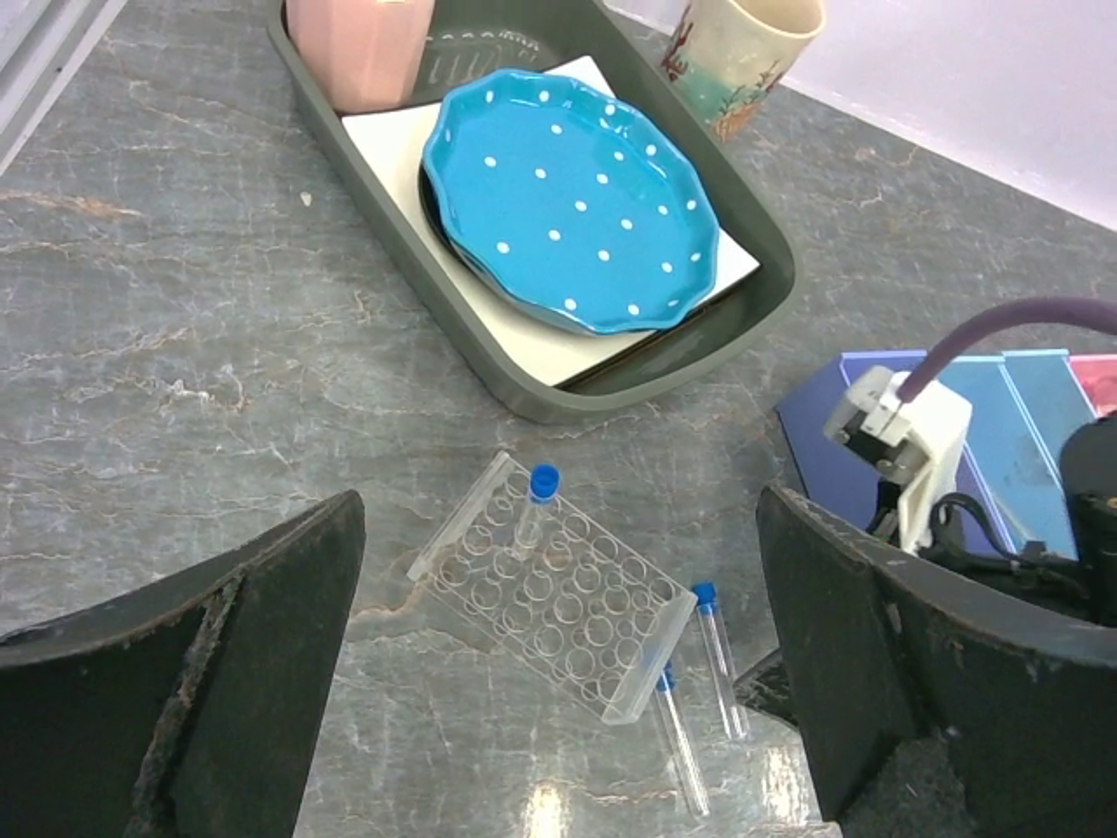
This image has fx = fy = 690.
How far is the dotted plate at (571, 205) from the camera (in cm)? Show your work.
True size ≈ 19.3 cm
Edges: (429, 140), (714, 272)
Size in pixels = √((714 − 429)² + (272 − 140)²) = 314 px
Depth = focal length × true size ÷ size in pixels = 690 × 19.3 ÷ 314 = 42.4 cm
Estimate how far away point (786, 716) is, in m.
0.33
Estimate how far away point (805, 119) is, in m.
0.66
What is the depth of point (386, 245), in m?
0.42
